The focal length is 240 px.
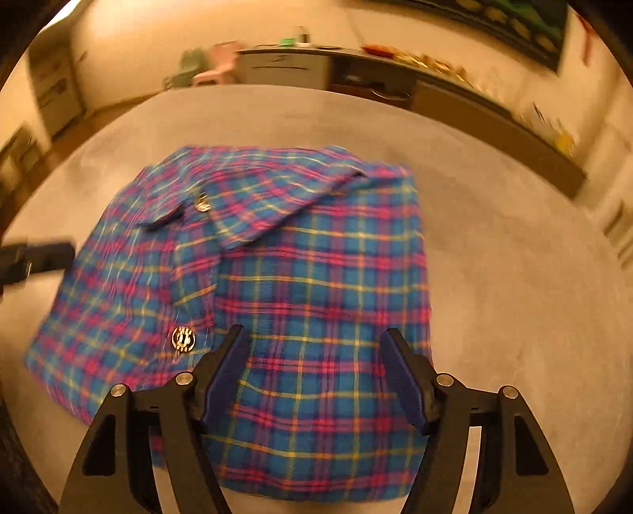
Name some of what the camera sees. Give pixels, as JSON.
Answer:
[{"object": "low dark cabinet", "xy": [356, 75]}, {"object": "gold button", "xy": [183, 338]}]

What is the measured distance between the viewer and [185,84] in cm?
172.3
